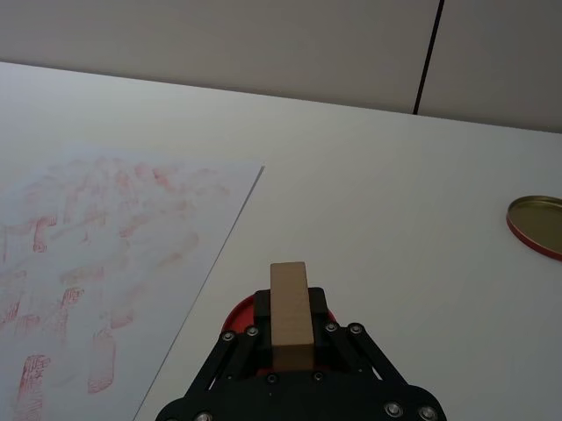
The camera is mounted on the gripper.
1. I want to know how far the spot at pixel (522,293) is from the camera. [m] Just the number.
0.218
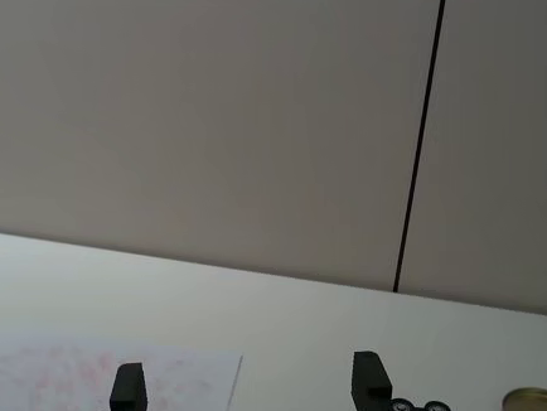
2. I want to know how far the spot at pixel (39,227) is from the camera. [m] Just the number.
0.605
